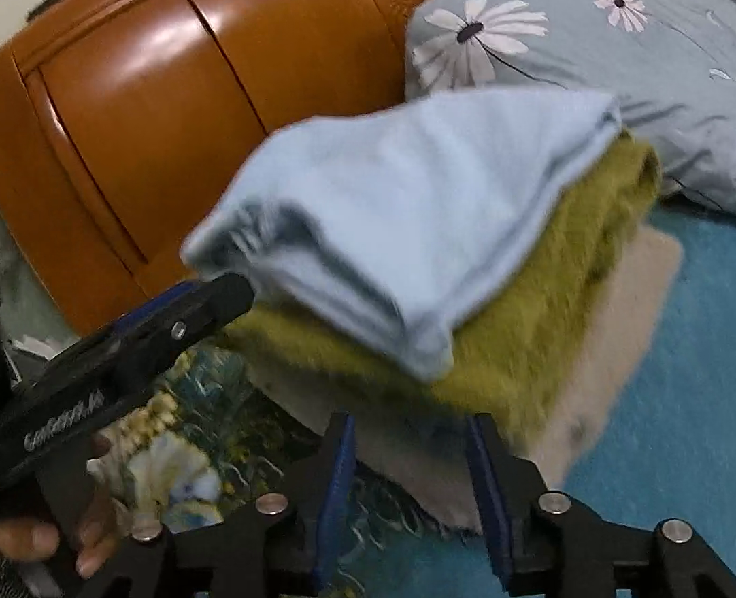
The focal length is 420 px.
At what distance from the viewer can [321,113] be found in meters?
0.65

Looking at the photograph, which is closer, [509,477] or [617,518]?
[509,477]

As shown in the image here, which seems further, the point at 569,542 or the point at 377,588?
the point at 377,588

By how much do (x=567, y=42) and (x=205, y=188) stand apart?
57.7 cm

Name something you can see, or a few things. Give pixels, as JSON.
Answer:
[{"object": "blue garment", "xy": [410, 203]}]

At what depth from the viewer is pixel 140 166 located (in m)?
0.53

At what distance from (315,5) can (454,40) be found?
0.26 m

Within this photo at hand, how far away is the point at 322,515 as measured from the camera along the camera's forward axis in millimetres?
75

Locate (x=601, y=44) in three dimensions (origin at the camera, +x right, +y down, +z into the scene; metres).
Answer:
(0.336, -0.390, 0.468)

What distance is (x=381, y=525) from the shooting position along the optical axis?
10.37 inches

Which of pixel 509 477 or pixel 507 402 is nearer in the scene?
pixel 509 477

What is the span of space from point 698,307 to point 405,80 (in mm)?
561

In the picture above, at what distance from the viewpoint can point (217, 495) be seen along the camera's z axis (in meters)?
0.32

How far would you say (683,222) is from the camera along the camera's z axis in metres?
0.35

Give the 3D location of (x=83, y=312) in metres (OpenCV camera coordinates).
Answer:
(-0.440, 0.015, 0.535)

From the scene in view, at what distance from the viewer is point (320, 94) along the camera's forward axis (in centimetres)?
63.5

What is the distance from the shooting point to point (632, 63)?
43.3 cm

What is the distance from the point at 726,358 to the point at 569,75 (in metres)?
0.40
